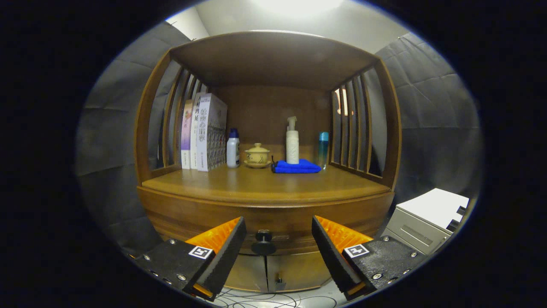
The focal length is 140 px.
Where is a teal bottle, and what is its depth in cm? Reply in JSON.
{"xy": [323, 148], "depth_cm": 46.5}
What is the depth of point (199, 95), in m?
0.33
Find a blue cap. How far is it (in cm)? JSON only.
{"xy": [233, 133], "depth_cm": 41.2}
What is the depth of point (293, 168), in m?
0.39
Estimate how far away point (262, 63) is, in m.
0.32
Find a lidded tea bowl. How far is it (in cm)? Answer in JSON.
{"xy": [257, 155], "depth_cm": 42.1}
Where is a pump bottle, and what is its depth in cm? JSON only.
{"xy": [292, 143], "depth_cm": 45.9}
